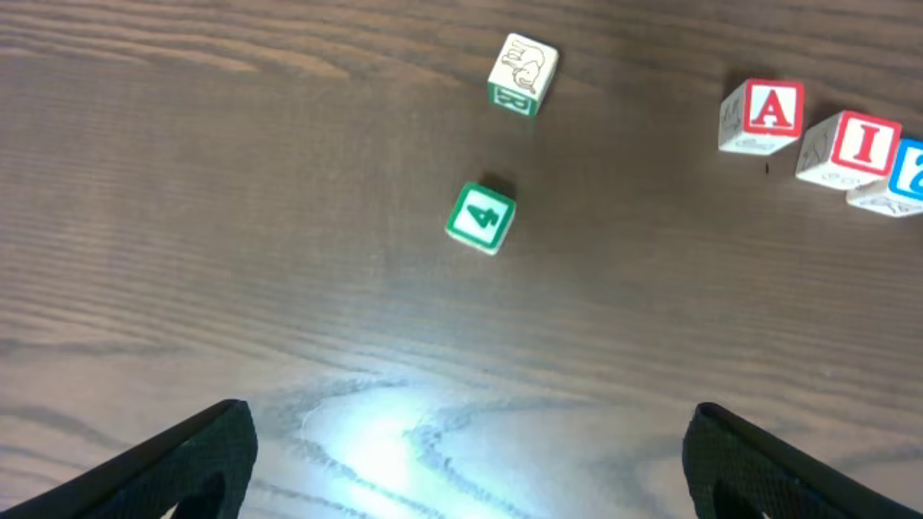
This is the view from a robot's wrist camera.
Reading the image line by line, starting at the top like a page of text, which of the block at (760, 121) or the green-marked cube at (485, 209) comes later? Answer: the green-marked cube
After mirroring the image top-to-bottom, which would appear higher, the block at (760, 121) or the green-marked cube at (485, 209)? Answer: the green-marked cube
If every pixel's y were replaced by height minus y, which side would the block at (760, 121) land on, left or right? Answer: right
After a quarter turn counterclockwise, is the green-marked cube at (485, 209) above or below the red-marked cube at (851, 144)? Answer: below
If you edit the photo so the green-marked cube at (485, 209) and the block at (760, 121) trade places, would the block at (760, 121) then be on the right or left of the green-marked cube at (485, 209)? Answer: left
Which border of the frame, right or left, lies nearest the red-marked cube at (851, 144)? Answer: right
